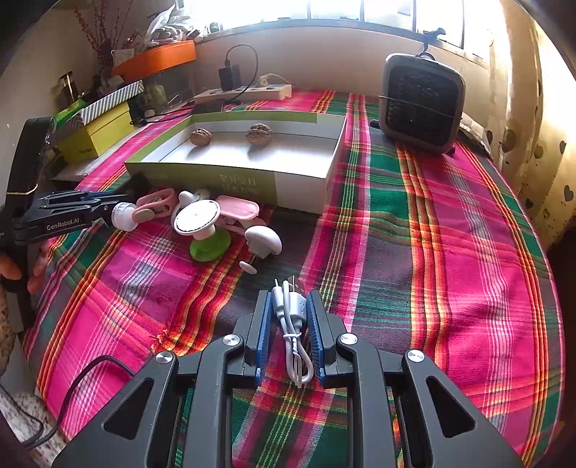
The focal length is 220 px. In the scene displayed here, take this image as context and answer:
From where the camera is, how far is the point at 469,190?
0.198m

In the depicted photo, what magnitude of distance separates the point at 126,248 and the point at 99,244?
53 mm

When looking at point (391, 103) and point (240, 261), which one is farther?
point (391, 103)

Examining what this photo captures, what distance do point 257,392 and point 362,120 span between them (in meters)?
0.397

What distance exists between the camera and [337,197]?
0.189 meters

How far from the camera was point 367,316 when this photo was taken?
4.74 inches

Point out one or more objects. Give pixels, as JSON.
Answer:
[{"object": "coiled white cable", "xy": [291, 324]}]

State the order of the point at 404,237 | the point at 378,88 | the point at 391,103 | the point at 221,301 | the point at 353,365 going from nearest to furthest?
the point at 353,365, the point at 221,301, the point at 404,237, the point at 391,103, the point at 378,88

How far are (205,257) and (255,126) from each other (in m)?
0.177

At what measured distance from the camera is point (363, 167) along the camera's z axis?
221 millimetres

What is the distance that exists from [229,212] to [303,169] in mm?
102

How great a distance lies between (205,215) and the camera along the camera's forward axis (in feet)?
0.455

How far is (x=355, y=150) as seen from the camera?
0.248m

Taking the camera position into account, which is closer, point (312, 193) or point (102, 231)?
point (312, 193)

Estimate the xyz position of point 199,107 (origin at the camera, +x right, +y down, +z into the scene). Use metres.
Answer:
(-0.201, -0.313, 0.418)

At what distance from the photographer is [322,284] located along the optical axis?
0.138m

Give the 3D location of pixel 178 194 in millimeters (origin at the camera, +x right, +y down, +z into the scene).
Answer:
(-112, -49, 208)

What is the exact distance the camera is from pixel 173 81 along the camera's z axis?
1.596ft
